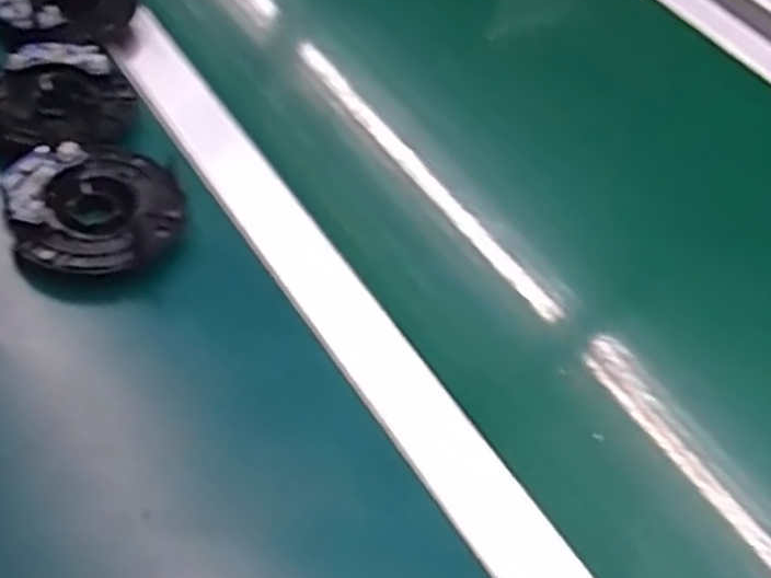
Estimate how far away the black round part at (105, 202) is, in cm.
50.0
